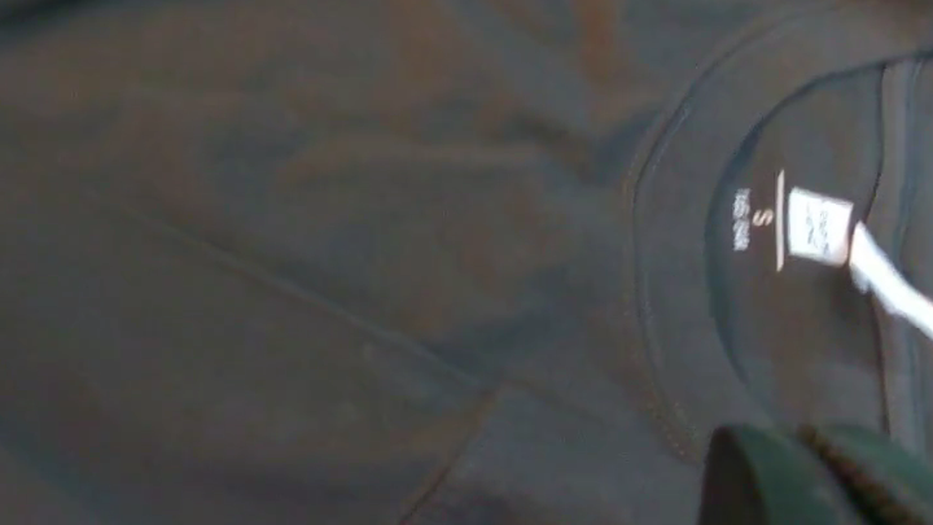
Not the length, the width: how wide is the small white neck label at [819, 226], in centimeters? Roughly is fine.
2 cm
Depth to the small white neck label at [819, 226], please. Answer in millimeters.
353 mm from the camera.
